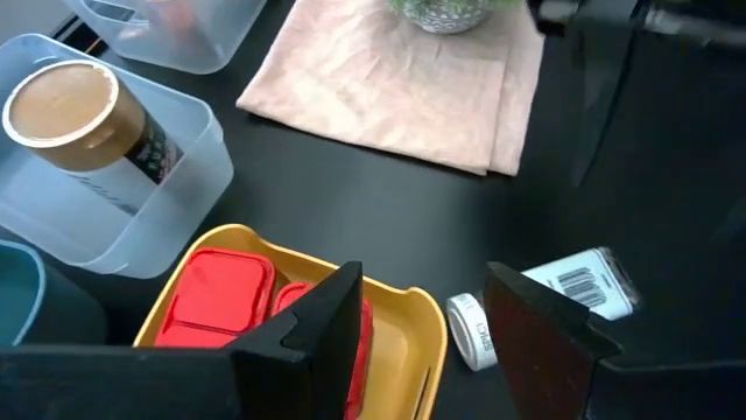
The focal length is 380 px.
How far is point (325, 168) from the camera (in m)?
0.308
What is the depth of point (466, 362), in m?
0.247
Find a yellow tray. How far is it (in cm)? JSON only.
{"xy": [407, 315], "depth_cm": 24.2}
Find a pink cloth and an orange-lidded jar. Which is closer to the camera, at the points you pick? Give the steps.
Pink cloth: pixel (396, 95), depth ≈ 33.2 cm
Orange-lidded jar: pixel (70, 105), depth ≈ 19.7 cm
Compare the depths: 19.7 < 33.2
Closer: orange-lidded jar
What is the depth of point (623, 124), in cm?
32.1
